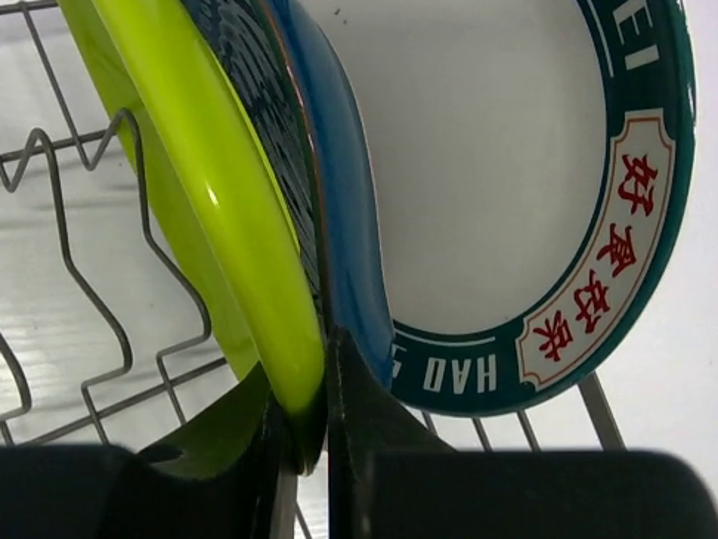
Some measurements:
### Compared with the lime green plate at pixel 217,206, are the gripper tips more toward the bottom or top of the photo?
bottom

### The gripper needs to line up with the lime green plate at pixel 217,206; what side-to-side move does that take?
left: 0.014 m

